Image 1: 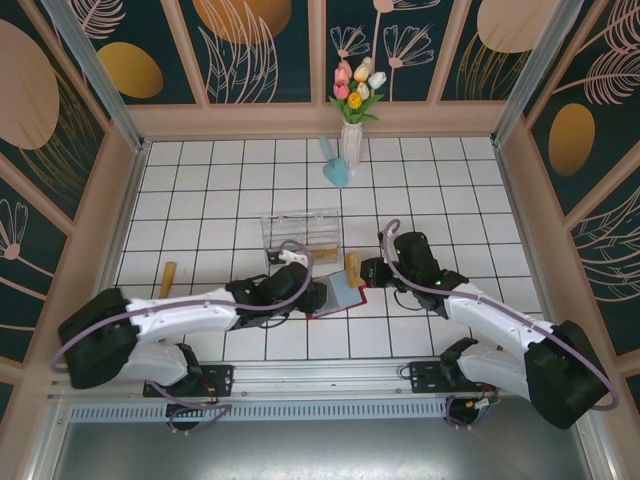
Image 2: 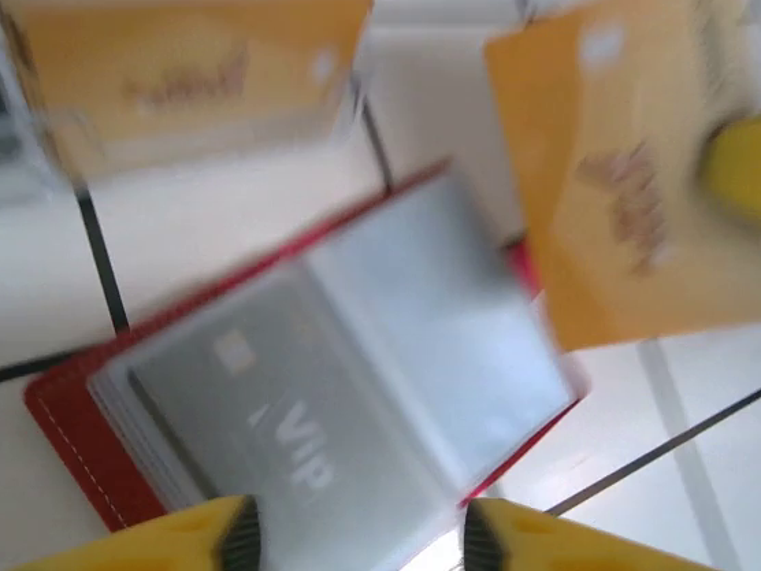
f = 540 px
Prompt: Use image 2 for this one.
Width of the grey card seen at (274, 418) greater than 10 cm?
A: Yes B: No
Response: B

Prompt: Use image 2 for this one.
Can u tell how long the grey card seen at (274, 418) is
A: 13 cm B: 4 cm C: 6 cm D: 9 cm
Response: D

